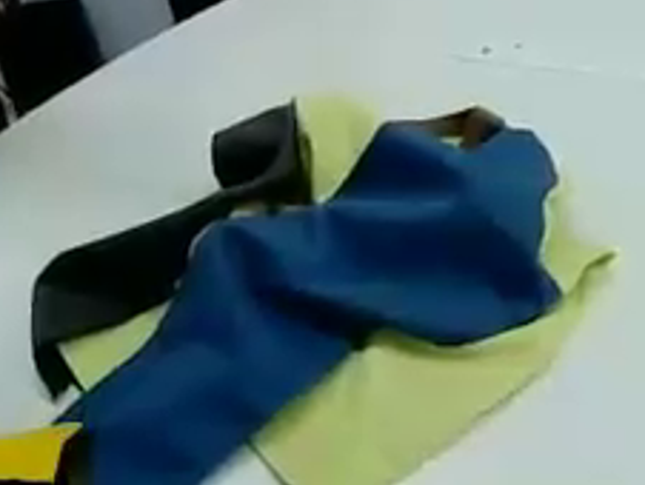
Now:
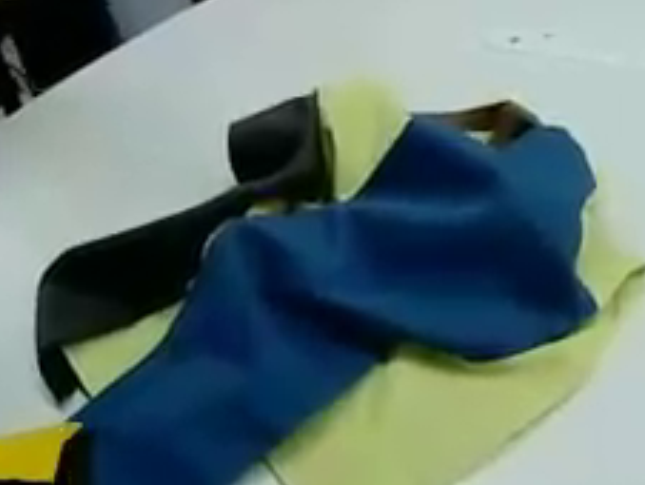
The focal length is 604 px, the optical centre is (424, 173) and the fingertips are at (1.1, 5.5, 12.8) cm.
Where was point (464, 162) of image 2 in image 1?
[433, 163]
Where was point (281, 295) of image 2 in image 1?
[265, 290]
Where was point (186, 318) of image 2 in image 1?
[175, 314]
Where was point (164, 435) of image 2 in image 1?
[155, 422]
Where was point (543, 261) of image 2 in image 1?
[508, 251]
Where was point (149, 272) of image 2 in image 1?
[139, 272]
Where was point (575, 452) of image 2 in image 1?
[542, 428]
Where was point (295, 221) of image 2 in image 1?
[276, 221]
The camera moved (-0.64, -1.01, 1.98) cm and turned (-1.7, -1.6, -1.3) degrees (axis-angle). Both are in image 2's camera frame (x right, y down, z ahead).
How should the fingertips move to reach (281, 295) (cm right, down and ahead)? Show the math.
Same point in image 1: (265, 290)
Lens distortion: small
Without the rotation = (265, 290) rotated by (1.7, 1.6, 1.3) degrees = (281, 267)
Disparity in y = 267 - 295 = -28 px
Pixels from centre = 267 - 173 = 94 px
Depth = (focal length * move down - pixels from centre * move ahead) / disparity = (604 * (-1.01) - 94 * 1.98) / (-28) = (-610.04 - 186.12) / (-28) = -796.16 / (-28) = 28.4 cm
Right of the camera ≈ -7.0 cm
Down from the camera ≈ 5.9 cm
Offset = (right, down, depth) - fingertips = (-7.0, 5.9, 28.4) - (1.1, 5.5, 12.8) = (-8.1, 0.4, 15.6) cm
Between the fingers? no
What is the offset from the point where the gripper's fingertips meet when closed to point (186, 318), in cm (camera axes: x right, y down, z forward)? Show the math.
Same point in image 1: (175, 314)
Lens distortion: noticeable, but triangulation still works here
Without the rotation = (175, 314) rotated by (1.7, 1.6, 1.3) degrees = (193, 288)
Disparity in y = 288 - 318 = -30 px
Pixels from centre = 288 - 173 = 115 px
Depth = (focal length * move down - pixels from centre * move ahead) / disparity = (604 * (-1.01) - 115 * 1.98) / (-30) = (-610.04 - 227.7) / (-30) = -837.74 / (-30) = 27.9 cm
Right of the camera ≈ -11.9 cm
Down from the camera ≈ 7.2 cm
Offset = (right, down, depth) - fingertips = (-11.9, 7.2, 27.9) - (1.1, 5.5, 12.8) = (-13.0, 1.7, 15.1) cm
Between the fingers? no
